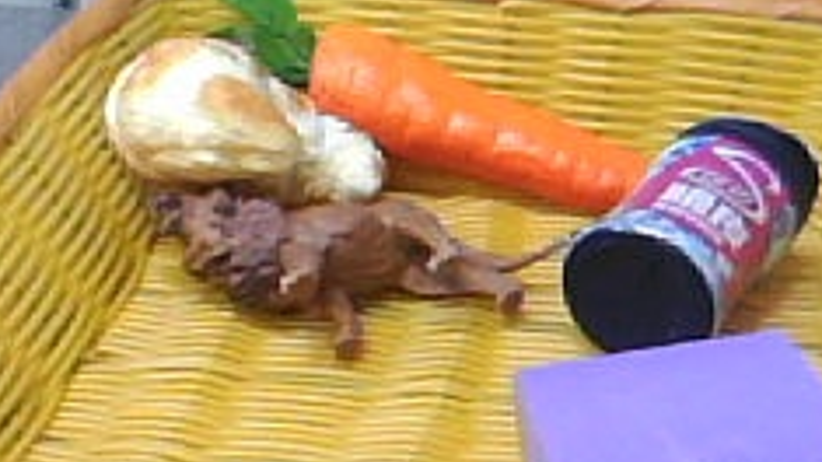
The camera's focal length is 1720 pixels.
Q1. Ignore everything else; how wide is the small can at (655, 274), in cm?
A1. 4.2 centimeters

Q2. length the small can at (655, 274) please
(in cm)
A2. 8.8 centimeters

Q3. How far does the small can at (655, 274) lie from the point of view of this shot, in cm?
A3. 48.6 centimeters

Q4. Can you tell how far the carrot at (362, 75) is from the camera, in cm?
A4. 58.7 centimeters

